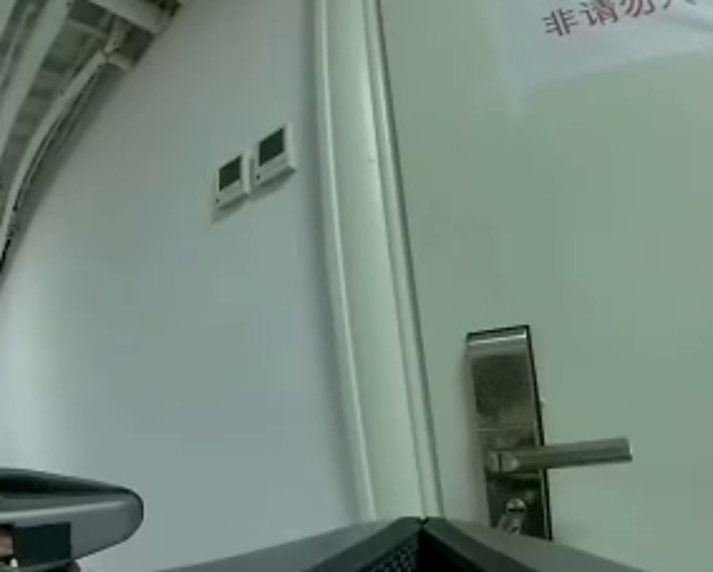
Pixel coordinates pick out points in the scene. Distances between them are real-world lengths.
Question: Length of the straight line joining point <374, 235> and point <379, 374>? Reply in plain English.
Answer: That's roughly 171 mm.

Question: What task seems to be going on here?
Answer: Probably opening a door

Question: Estimate the real-world distance between point <313, 424> and the lock plate located at <502, 422>. Reply in plain English.
Answer: roughly 275 mm

Question: which is deeper point <341, 409> or the lock plate located at <502, 422>
Reply in plain English.
Answer: Point <341, 409>, it's more distant.

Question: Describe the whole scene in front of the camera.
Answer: A pale door with a metal lever and a tall lock plate is on the right, with a paper sign with red Chinese characters near its top. To the left is a plain light wall with two small white panels with dark screens, and pipes or beams show at the upper left. Dark gripper parts are visible along the bottom edge.

Question: From where the camera sits, does point <512, 326> lie nearer than point <119, 258>?
Answer: yes

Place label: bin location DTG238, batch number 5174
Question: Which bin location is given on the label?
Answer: DTG238

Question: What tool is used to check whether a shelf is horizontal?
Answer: A spirit level

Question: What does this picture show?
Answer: It shows a tilted, close view of a light-coloured door with a metal lever, next to a plain wall with two small panels on it.

